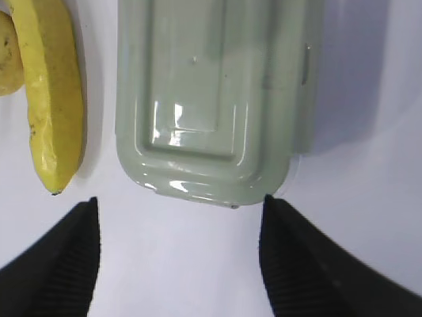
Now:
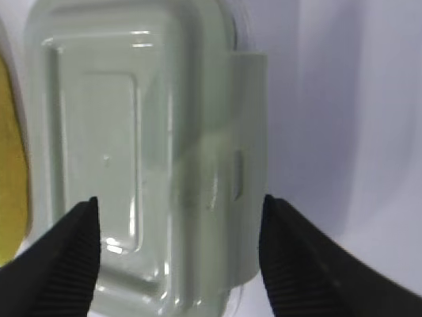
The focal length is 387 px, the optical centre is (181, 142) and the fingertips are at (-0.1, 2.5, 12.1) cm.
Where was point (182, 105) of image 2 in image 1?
[266, 8]
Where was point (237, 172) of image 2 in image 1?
[304, 63]
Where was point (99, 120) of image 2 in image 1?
[191, 28]
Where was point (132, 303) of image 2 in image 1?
[209, 175]
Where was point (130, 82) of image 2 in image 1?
out of view
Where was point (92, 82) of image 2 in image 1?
out of view
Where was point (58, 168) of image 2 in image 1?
[150, 72]
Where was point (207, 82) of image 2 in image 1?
out of view
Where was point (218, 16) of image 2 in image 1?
out of view
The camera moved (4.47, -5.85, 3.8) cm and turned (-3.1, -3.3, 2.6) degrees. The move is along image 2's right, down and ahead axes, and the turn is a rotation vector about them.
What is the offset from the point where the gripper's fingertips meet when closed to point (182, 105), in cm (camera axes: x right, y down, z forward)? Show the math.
Match in image 1: (266, 8)
Lens distortion: small
Corrected for the turn = (266, 8) rotated by (3.1, 3.3, -2.6) degrees = (285, -22)
Disparity in y = -22 - 105 = -127 px
Pixels from centre = -22 - 142 = -164 px
Depth = (focal length * move down - pixels from centre * move ahead) / disparity = (387 * (-5.85) - (-164) * 3.8) / (-127) = (-2263.95 - (-623.2)) / (-127) = -1640.75 / (-127) = 12.9 cm
Right of the camera = (x - centre x) * depth / focal length = (182 - 181) * 12.9 / 387 = 0.0 cm
Down from the camera = (y - centre y) * depth / focal length = (105 - 142) * 12.9 / 387 = -1.2 cm
Offset = (right, down, depth) - fingertips = (0.0, -1.2, 12.9) - (-0.1, 2.5, 12.1) = (0.1, -3.7, 0.8) cm
Between the fingers? no
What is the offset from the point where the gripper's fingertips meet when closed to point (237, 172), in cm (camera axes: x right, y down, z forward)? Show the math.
Match in image 1: (304, 63)
Lens distortion: small
Corrected for the turn = (304, 63) rotated by (3.1, 3.3, -2.6) degrees = (326, 33)
Disparity in y = 33 - 172 = -139 px
Pixels from centre = 33 - 142 = -109 px
Depth = (focal length * move down - pixels from centre * move ahead) / disparity = (387 * (-5.85) - (-109) * 3.8) / (-139) = (-2263.95 - (-414.2)) / (-139) = -1849.75 / (-139) = 13.3 cm
Right of the camera = (x - centre x) * depth / focal length = (237 - 181) * 13.3 / 387 = 1.9 cm
Down from the camera = (y - centre y) * depth / focal length = (172 - 142) * 13.3 / 387 = 1.0 cm
Offset = (right, down, depth) - fingertips = (1.9, 1.0, 13.3) - (-0.1, 2.5, 12.1) = (2.0, -1.5, 1.2) cm
Between the fingers? no
